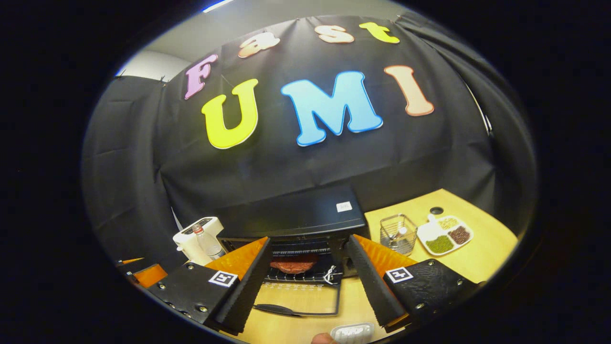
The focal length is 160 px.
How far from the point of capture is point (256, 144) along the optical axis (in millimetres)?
569

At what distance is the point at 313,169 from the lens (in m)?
0.554

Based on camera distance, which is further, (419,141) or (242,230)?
(419,141)

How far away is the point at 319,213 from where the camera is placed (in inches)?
12.00

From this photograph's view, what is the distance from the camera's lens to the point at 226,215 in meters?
0.657

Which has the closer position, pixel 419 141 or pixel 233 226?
pixel 233 226

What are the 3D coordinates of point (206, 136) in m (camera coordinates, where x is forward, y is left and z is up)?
(0.592, 0.475, 0.209)

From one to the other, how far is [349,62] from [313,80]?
188 mm

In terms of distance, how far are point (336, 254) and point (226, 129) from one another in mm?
642

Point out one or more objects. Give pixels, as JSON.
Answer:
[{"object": "oven door", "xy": [300, 301]}]

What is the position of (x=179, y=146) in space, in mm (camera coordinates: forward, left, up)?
(622, 722, 184)

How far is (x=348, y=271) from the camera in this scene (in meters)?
0.250

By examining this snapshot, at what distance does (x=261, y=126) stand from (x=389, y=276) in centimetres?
60.7

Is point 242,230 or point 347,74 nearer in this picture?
point 242,230

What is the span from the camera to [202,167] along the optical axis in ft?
2.063

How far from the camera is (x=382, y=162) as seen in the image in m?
0.503

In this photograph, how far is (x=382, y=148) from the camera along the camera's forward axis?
494 millimetres

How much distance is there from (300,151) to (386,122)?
346 millimetres
